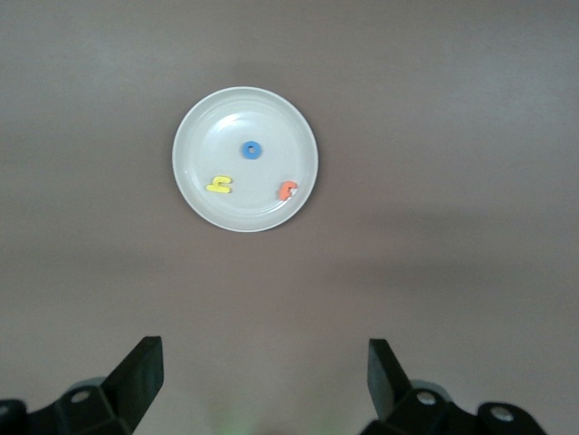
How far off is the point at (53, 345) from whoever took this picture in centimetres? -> Around 57.9 cm.
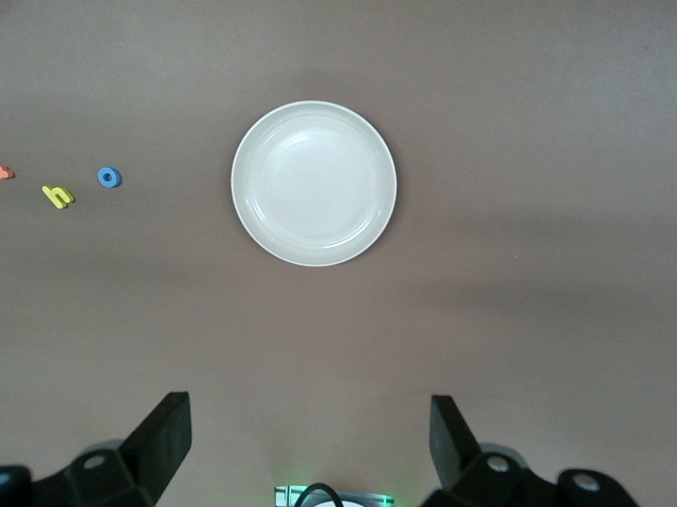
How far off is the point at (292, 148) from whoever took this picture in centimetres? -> Around 49.6 cm.
